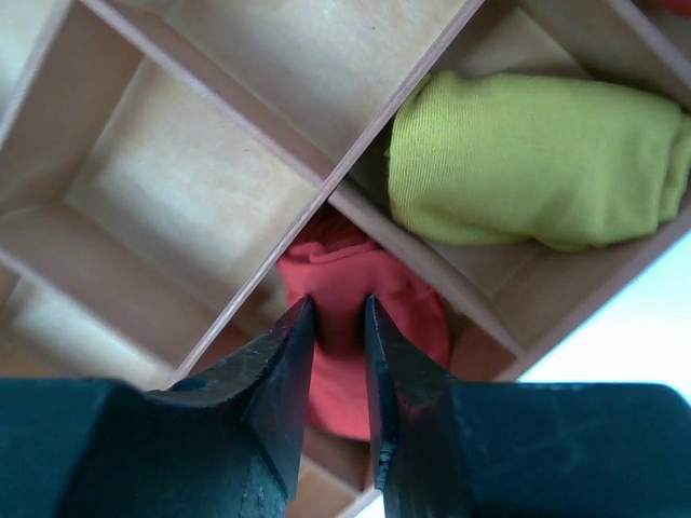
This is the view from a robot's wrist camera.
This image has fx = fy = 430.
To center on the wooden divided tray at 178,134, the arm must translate left.
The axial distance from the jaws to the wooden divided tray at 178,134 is 5.9 cm.
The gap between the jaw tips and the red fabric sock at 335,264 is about 2.4 cm.
